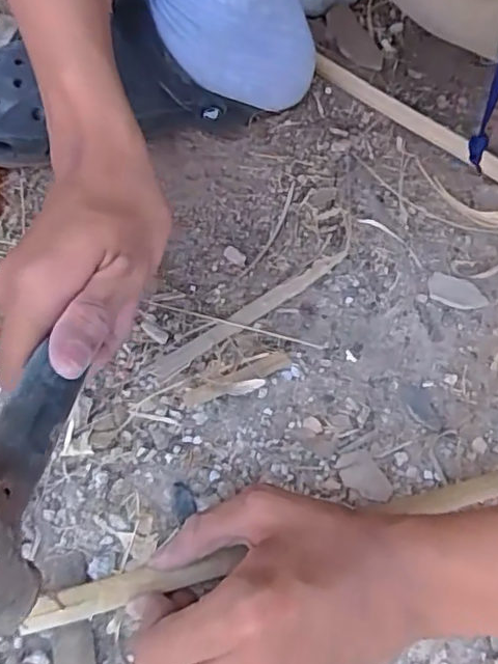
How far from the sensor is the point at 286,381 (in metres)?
0.394

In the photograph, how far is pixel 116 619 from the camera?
0.312 m

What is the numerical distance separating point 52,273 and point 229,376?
0.150 meters

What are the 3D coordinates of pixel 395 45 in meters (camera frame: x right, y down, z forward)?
(0.137, -0.267, 0.555)

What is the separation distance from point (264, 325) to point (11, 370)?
0.184 meters

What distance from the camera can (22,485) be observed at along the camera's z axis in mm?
220

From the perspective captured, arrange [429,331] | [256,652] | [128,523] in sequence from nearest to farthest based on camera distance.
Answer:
[256,652], [128,523], [429,331]

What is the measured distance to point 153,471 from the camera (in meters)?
0.351

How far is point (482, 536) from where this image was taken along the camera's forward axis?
0.262 m

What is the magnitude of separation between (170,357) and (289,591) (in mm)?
171

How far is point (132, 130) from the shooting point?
324mm

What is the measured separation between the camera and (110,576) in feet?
1.045

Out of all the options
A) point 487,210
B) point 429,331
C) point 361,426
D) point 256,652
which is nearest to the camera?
point 256,652

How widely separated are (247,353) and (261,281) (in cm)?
6.0

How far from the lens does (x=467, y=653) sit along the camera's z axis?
0.317 meters

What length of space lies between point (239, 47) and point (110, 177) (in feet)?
0.588

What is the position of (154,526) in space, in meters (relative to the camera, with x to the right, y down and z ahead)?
(-0.052, 0.106, 0.331)

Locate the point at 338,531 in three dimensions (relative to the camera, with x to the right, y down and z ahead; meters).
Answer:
(0.044, 0.099, 0.300)

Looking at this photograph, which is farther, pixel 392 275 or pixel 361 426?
pixel 392 275

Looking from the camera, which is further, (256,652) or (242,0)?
(242,0)

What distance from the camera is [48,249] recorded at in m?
0.276

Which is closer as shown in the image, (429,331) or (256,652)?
(256,652)

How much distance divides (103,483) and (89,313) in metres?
0.124
